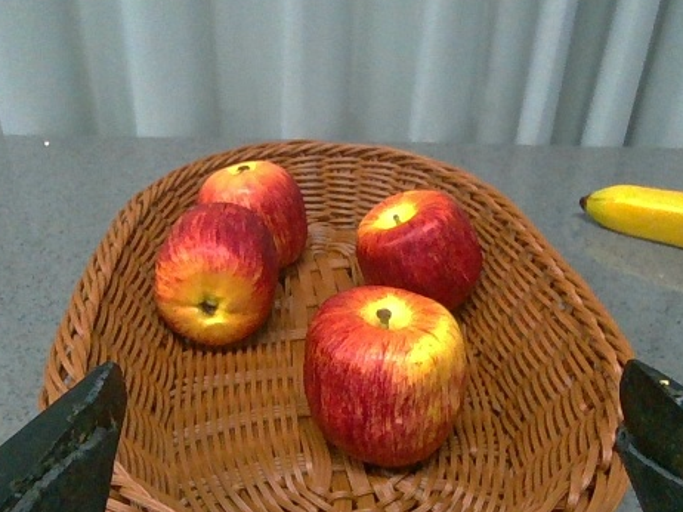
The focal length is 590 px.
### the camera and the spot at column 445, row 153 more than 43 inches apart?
no

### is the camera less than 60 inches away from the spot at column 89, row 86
yes

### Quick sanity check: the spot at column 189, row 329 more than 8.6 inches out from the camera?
yes

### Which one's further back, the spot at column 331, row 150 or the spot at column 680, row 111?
the spot at column 680, row 111

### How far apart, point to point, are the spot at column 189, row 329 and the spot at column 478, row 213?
7.5 inches

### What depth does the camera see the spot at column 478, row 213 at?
14.8 inches

